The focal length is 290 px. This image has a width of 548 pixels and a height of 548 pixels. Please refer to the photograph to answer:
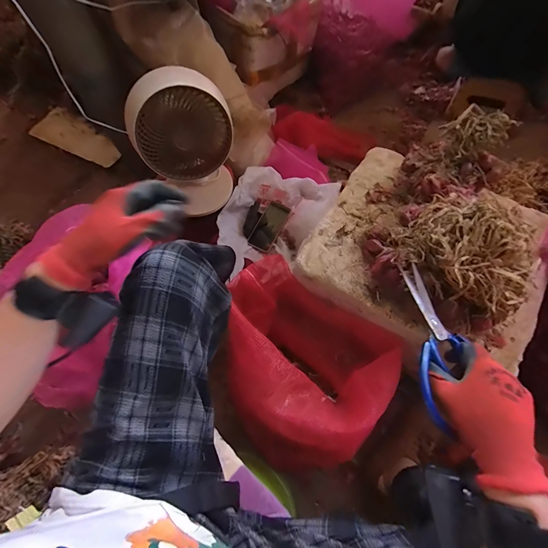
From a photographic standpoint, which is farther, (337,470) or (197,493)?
(337,470)

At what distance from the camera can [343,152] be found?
134.7 cm

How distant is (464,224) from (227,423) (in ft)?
2.367

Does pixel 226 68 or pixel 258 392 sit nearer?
pixel 258 392

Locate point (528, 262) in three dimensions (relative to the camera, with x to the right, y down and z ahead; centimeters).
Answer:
(36.9, -1.6, 42.4)

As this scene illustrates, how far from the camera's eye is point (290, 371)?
2.018ft

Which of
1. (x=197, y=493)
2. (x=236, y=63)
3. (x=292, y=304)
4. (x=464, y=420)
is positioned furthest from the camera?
(x=236, y=63)

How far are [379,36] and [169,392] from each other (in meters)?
1.497

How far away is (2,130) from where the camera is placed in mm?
1312

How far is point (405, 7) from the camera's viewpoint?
1158 mm

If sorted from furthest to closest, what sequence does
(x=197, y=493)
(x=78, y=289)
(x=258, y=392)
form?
(x=258, y=392)
(x=197, y=493)
(x=78, y=289)

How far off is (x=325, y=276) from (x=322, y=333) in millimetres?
200

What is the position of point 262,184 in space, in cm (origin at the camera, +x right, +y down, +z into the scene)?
(-3.7, -29.1, 95.5)

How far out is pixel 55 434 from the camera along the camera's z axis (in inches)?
32.74

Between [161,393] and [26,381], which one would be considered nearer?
[26,381]

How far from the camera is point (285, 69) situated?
1.138 meters

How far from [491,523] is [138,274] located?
1.542 ft

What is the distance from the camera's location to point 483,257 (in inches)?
16.90

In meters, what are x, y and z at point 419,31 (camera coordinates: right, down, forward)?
(0.703, -1.172, 1.416)

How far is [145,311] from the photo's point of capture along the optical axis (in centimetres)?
40.2

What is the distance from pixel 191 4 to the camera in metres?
0.846

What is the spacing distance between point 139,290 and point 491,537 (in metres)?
0.454

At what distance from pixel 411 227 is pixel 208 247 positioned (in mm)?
378
